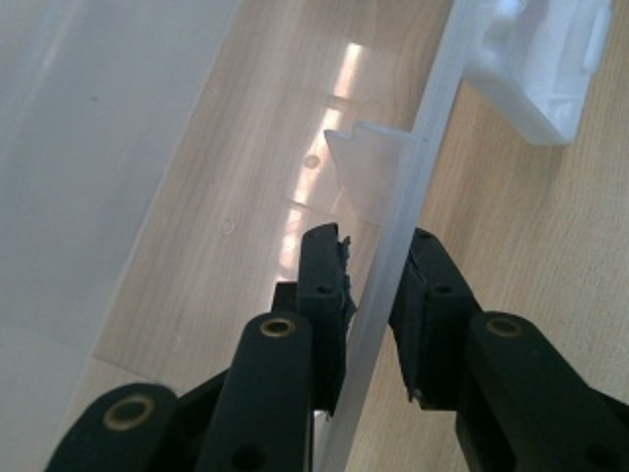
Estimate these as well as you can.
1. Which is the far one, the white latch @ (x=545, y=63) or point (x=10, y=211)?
point (x=10, y=211)
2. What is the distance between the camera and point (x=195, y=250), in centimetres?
approx. 19.1 cm
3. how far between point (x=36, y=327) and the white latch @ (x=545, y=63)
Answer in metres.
approx. 0.226 m
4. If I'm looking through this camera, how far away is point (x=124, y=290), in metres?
approx. 0.193 m
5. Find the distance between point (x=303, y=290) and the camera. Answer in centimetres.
approx. 8.1 cm
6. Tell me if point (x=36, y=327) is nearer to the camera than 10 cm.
no
